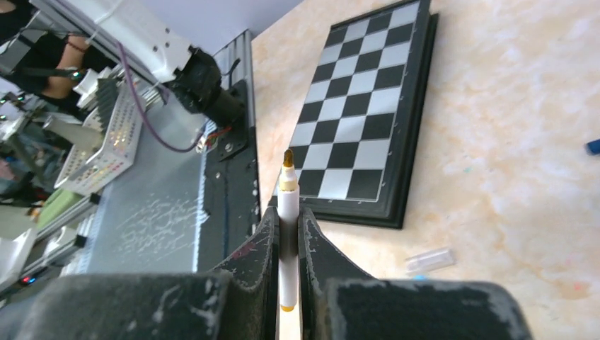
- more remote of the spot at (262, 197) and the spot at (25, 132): spot at (25, 132)
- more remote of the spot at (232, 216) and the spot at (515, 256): spot at (232, 216)
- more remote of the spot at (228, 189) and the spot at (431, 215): spot at (228, 189)
